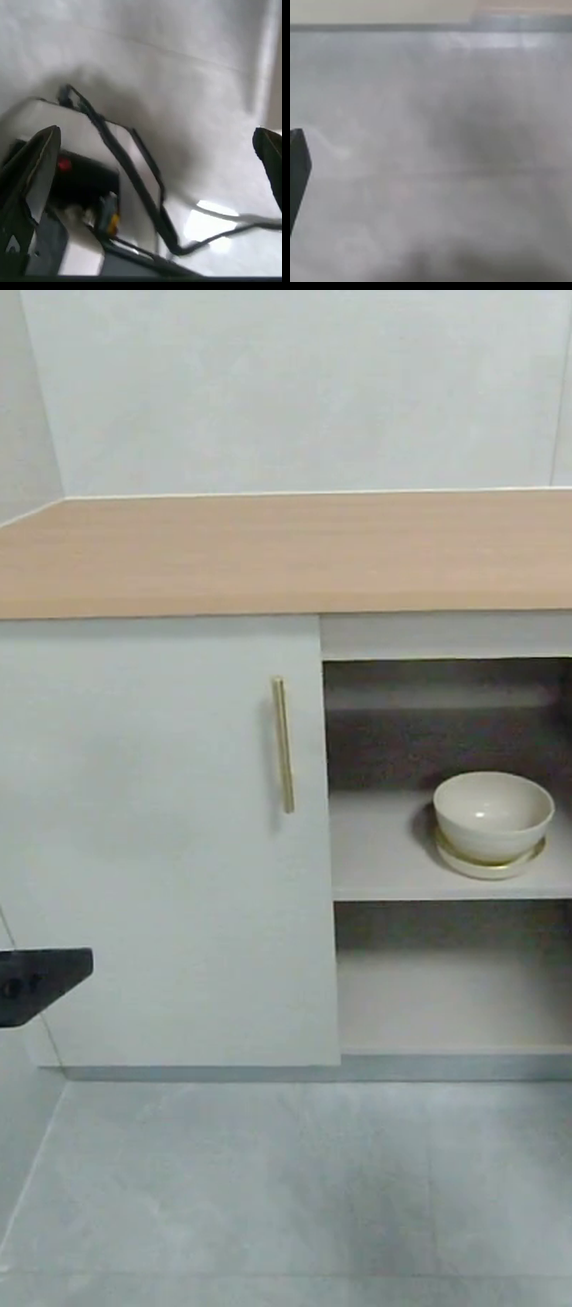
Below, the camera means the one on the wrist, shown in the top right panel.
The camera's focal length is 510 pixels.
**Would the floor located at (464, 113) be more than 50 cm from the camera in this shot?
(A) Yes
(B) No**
(A) Yes

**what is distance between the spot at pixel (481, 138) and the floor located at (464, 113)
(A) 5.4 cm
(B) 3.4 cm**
(A) 5.4 cm

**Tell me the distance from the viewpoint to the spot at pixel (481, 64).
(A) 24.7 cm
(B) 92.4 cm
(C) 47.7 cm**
(B) 92.4 cm

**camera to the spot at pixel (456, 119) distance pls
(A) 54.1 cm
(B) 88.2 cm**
(B) 88.2 cm

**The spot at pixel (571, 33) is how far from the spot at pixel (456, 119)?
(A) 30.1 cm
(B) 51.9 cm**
(A) 30.1 cm

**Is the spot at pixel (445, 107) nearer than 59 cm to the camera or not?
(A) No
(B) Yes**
(A) No

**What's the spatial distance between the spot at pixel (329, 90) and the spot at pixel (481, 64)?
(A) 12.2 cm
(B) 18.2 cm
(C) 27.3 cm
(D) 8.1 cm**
(C) 27.3 cm

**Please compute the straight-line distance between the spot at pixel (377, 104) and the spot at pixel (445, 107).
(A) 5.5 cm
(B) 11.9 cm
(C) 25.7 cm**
(B) 11.9 cm

